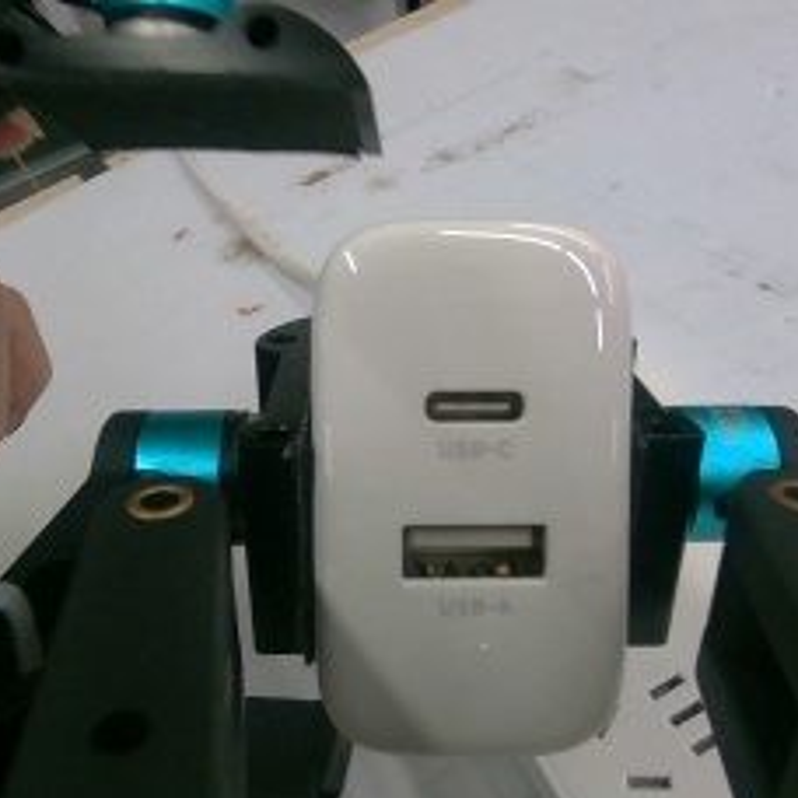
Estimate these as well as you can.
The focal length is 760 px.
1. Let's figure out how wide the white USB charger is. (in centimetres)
It's about 3.4 centimetres across.
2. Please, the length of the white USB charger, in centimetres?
Around 5.9 centimetres long.
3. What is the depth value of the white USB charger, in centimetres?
I'd estimate 8.3 centimetres.
